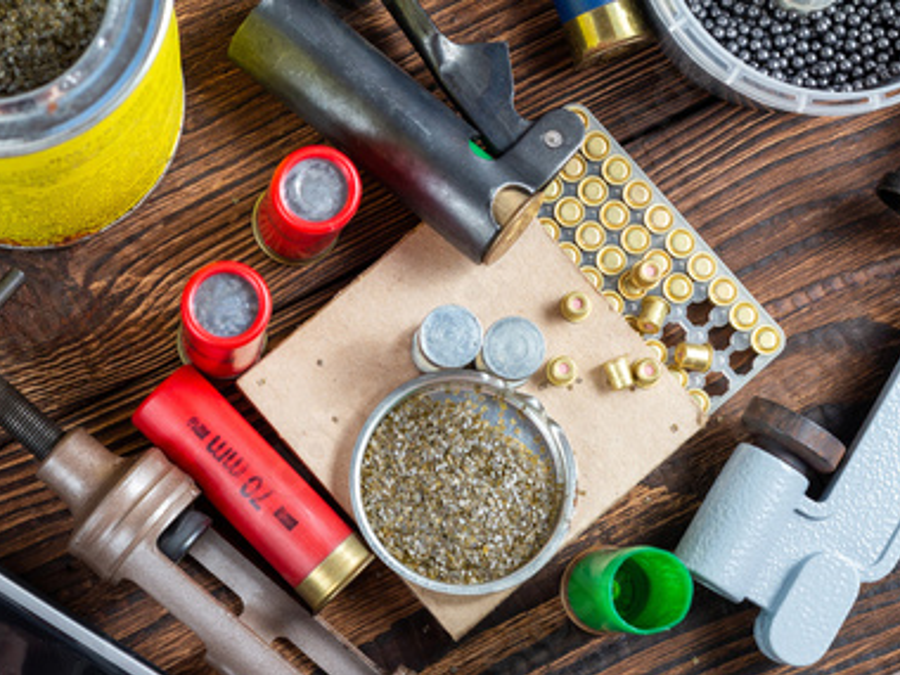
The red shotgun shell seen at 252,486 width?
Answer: 2.1 centimeters
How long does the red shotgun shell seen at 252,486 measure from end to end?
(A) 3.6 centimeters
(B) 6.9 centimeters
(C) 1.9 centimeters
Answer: (B) 6.9 centimeters
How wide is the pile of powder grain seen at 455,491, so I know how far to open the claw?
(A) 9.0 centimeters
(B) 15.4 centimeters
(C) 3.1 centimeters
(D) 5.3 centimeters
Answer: (D) 5.3 centimeters
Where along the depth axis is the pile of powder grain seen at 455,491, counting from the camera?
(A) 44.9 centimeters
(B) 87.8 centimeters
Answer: (A) 44.9 centimeters
